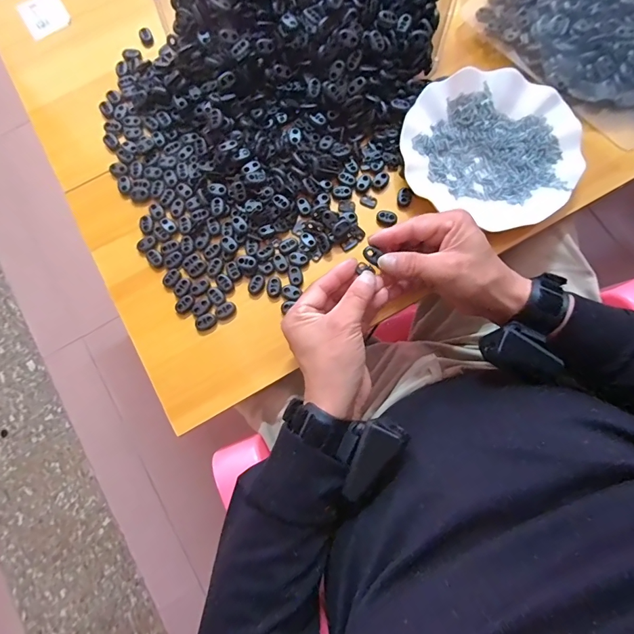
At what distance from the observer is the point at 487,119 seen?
1.412 ft

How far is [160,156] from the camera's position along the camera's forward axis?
0.442m

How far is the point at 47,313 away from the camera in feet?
3.056

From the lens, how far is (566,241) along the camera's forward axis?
0.441m

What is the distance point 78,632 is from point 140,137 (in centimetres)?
93.6

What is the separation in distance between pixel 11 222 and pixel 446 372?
41.64 inches

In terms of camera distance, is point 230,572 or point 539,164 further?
point 539,164

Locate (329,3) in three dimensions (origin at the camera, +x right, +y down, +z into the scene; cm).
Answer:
(1.3, -31.6, 39.8)

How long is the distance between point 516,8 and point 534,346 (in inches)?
15.64

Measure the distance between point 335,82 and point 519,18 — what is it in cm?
23.0

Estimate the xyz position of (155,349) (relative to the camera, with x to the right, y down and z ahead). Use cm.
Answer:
(-16.3, 3.2, 39.8)

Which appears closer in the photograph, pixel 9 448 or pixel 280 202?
pixel 280 202

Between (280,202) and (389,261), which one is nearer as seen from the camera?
(389,261)

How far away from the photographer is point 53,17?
0.490m

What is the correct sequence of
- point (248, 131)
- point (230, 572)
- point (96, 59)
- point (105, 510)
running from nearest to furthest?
1. point (230, 572)
2. point (248, 131)
3. point (96, 59)
4. point (105, 510)

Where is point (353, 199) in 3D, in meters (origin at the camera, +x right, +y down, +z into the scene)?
(0.039, -0.127, 0.428)

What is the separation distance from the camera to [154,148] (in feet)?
1.456

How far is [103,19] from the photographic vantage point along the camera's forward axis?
48.9 centimetres

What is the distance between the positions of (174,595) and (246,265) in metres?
0.749

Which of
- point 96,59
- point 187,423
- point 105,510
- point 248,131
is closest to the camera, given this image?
point 187,423

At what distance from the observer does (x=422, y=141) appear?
1.392ft

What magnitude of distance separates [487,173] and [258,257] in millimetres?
262

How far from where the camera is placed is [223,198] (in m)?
0.421
